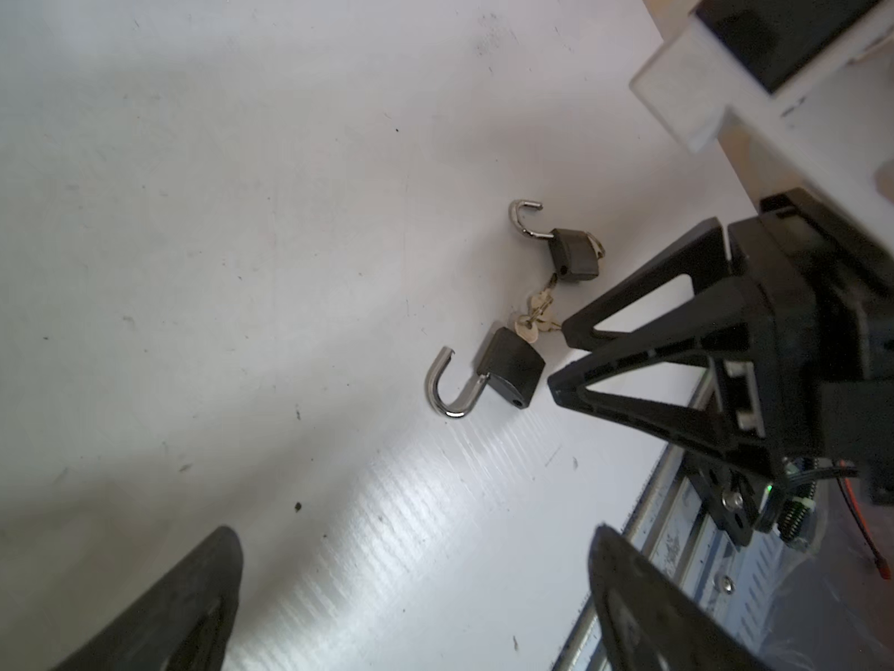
To reach the grey padlock at (576,250), which vertical direction in the picture must the dark padlock at (513,364) travel?
up
Image-frame direction for moving the dark padlock at (513,364) into line with the gripper: left or right?
left
In the picture, do the jaws of the gripper sit to the left or to the right of the grey padlock at (576,250)?
left
